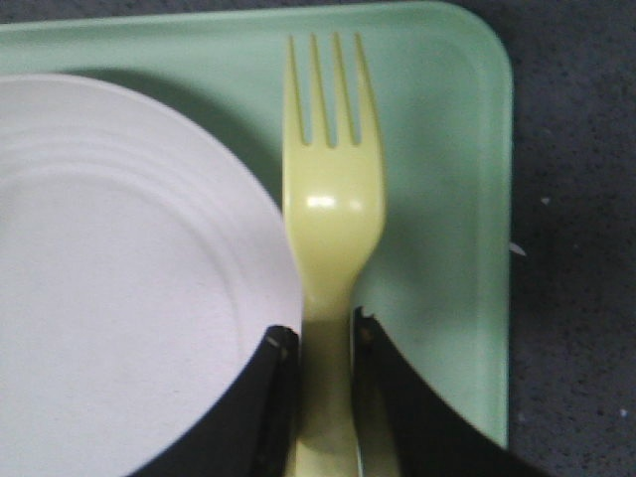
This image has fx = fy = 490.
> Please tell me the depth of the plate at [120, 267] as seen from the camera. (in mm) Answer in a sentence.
The plate at [120, 267] sits 204 millimetres from the camera.
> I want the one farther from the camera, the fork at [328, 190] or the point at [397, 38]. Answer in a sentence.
Measured from the camera, the farther of the fork at [328, 190] and the point at [397, 38] is the point at [397, 38].
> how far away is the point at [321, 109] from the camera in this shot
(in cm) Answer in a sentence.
The point at [321, 109] lies at roughly 12.0 centimetres from the camera.
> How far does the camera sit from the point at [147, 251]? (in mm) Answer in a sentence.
In camera coordinates, the point at [147, 251] has a depth of 203 millimetres.
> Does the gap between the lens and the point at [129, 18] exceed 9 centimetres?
Yes.
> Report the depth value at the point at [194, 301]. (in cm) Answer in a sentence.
The distance between the lens and the point at [194, 301] is 20.2 centimetres.
